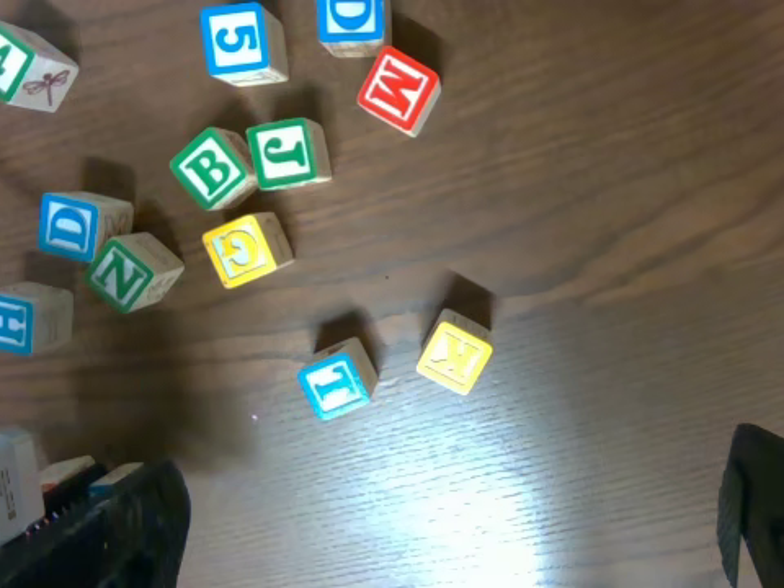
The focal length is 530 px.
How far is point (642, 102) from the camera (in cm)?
27.2
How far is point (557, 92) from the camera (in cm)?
27.3
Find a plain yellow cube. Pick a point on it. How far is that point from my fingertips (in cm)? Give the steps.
Where the fingertips would meet: pixel (437, 486), depth ≈ 9.5 cm
Plain yellow cube: pixel (245, 244), depth ≈ 26.5 cm
Forward = object depth − fingertip depth = 26.5 − 9.5 = 17.0 cm
Right of the fingertips ≈ -9.7 cm
Down from the fingertips ≈ -5.9 cm
Total distance = √(forward² + right² + down²) = √(17.0² + (-9.7)² + (-5.9)²) = 20.4 cm
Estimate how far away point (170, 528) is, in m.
0.090
